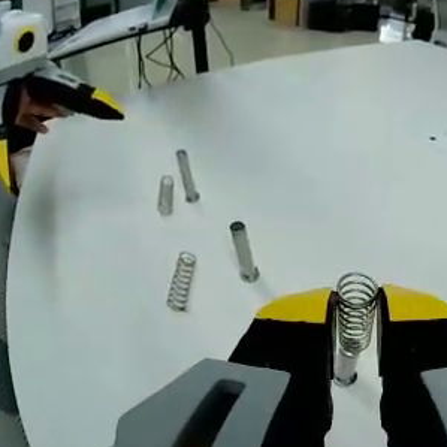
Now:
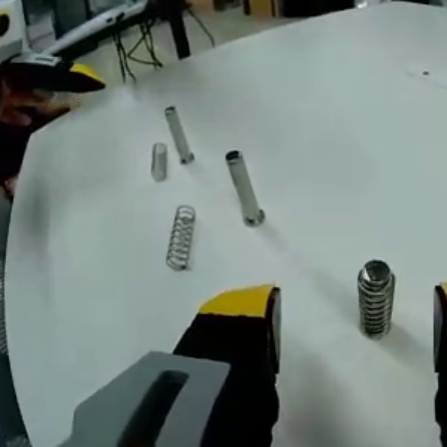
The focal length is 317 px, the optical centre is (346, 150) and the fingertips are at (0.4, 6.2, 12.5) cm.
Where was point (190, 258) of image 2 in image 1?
[188, 302]
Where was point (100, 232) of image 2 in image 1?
[106, 257]
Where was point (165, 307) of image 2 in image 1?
[163, 344]
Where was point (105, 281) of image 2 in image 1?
[109, 308]
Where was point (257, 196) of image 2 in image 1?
[252, 256]
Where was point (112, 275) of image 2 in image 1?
[116, 303]
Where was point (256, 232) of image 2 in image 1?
[250, 287]
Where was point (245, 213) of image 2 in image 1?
[242, 268]
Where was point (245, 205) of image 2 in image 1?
[243, 263]
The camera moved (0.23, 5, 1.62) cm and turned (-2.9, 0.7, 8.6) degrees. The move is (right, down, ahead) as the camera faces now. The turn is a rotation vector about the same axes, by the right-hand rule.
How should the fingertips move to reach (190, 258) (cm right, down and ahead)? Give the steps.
Match in image 1: (188, 302)
Lens distortion: too large to triangulate
Depth by eye ~ 19.3 cm
Right of the camera ~ -10.9 cm
Down from the camera ~ 7.6 cm
Offset = (right, down, depth) - fingertips = (-10.9, 7.6, 19.3) - (0.4, 6.2, 12.5) = (-11.3, 1.4, 6.8) cm
Would closing now pinch that exact spot? no
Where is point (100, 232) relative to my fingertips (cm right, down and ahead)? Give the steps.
Match in image 1: (106, 257)
Lens distortion: too large to triangulate
Depth by eye ~ 20.9 cm
Right of the camera ~ -21.5 cm
Down from the camera ~ 7.2 cm
Offset = (right, down, depth) - fingertips = (-21.5, 7.2, 20.9) - (0.4, 6.2, 12.5) = (-21.9, 1.0, 8.4) cm
Would closing now pinch that exact spot? no
